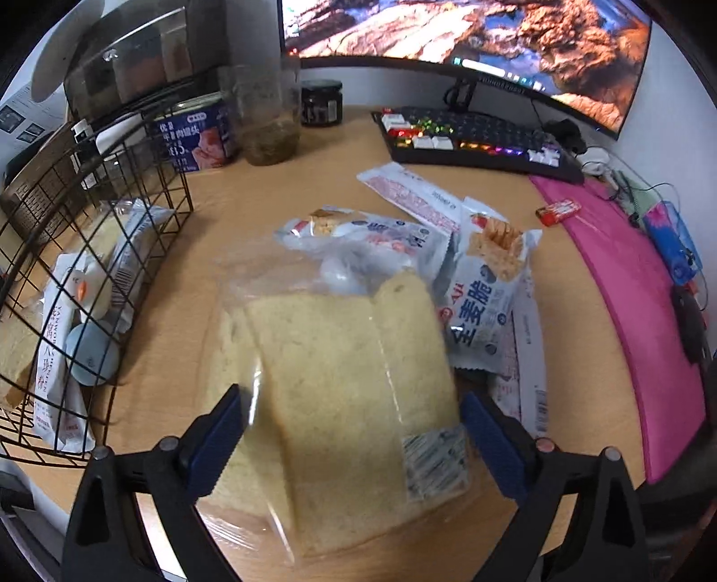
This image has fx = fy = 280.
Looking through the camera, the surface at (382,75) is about 14 inches away.
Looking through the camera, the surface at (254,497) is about 4 inches away.
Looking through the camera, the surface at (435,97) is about 15 inches away.
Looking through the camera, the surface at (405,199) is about 8 inches away.
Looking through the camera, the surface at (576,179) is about 11 inches away.
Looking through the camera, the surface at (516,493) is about 2 inches away.
